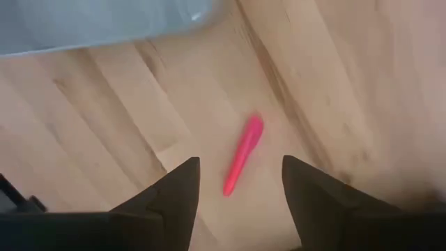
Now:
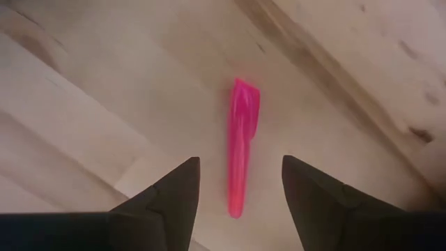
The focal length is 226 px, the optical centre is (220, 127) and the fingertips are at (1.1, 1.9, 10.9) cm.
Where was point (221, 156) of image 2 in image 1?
[229, 153]
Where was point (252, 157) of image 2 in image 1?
[249, 161]
